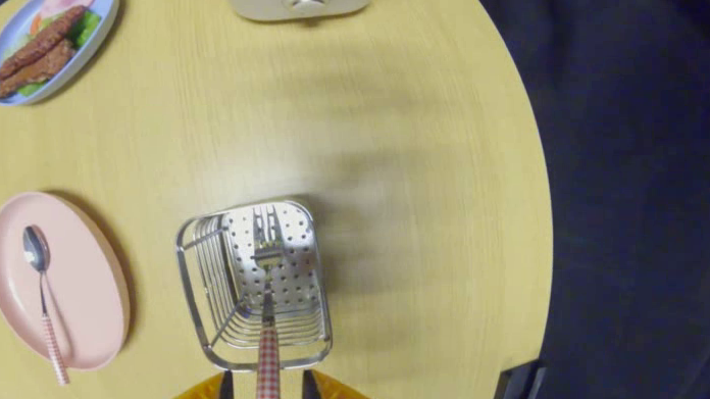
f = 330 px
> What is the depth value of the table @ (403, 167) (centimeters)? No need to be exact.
27 cm
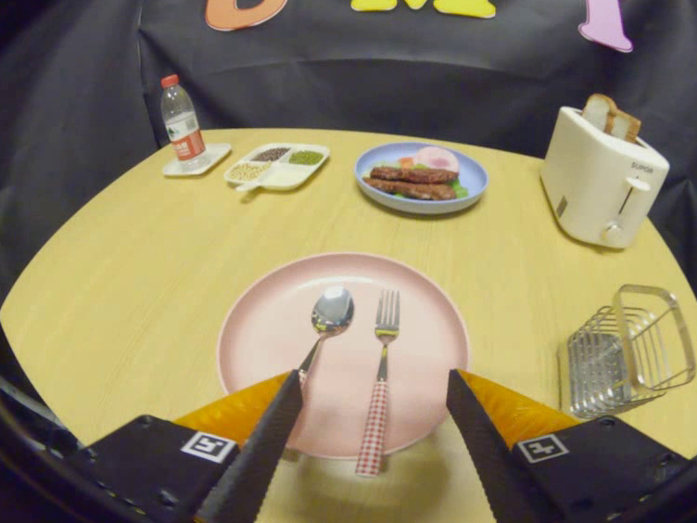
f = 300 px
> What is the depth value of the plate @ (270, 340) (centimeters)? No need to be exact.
24 cm
